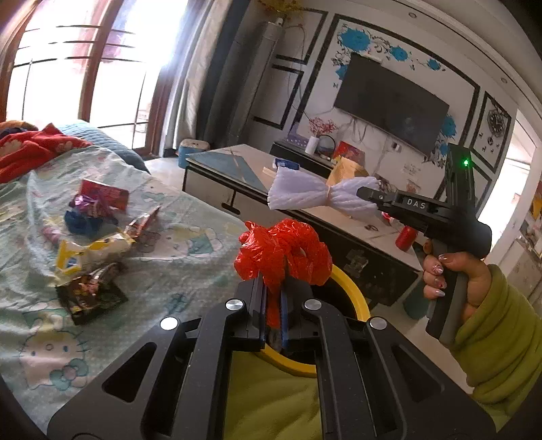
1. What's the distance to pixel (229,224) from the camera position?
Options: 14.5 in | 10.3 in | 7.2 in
14.5 in
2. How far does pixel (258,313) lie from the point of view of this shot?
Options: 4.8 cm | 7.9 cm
7.9 cm
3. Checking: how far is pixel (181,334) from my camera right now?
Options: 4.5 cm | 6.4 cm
6.4 cm
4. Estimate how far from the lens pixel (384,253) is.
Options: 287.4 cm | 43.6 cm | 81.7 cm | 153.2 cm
81.7 cm
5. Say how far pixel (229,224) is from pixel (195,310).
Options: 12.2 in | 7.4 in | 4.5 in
7.4 in
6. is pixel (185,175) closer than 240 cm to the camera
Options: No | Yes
Yes
